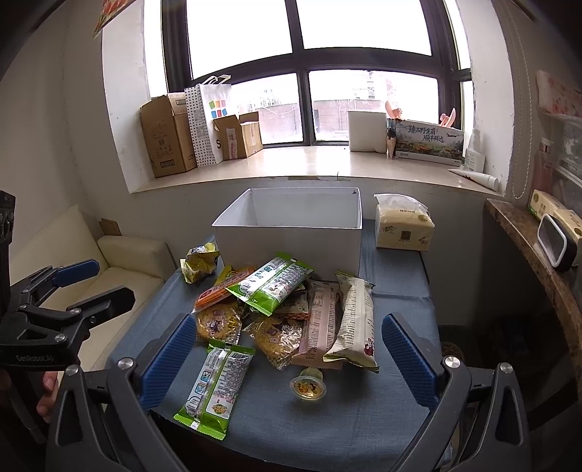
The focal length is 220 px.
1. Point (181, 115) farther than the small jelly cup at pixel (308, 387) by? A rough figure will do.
About 54 centimeters
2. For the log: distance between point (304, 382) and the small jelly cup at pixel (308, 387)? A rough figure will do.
About 1 centimeter
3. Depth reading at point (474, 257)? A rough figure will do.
About 56 centimeters
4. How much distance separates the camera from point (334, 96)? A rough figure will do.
About 89 centimeters
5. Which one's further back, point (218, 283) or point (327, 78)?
Point (327, 78)
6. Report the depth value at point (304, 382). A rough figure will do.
About 24 centimeters
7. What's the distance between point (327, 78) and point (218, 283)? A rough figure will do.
About 105 centimeters
